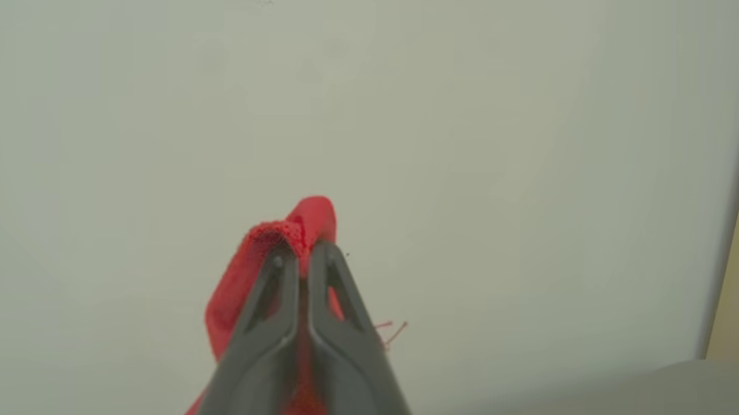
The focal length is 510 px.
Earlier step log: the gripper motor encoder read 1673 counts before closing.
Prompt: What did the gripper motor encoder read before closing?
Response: The encoder read 1673 counts before the gripper closed.

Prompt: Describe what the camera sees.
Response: A dark two-fingered gripper reaches up from the bottom of the view, pinching a piece of red fabric with a few loose threads. Behind it is a plain, pale surface that fills most of the picture. A rounded grey shape is partly visible in the lower right corner.

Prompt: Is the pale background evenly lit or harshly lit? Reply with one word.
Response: Evenly

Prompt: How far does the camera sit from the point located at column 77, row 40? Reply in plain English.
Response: I'd say 17.0 inches.

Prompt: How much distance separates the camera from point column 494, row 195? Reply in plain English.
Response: Depth: 26.5 inches.

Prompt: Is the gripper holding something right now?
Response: Yes, a piece of fabric.

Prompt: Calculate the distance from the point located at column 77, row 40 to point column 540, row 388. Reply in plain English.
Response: Somewhere around 30.2 inches.

